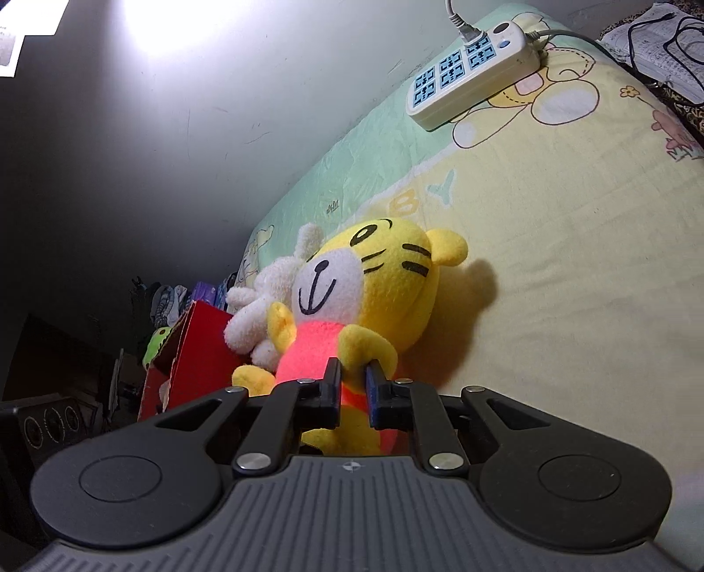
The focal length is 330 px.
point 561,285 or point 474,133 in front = point 561,285
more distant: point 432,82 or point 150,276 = point 150,276
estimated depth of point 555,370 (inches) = 6
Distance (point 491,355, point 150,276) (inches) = 49
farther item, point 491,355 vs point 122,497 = point 491,355
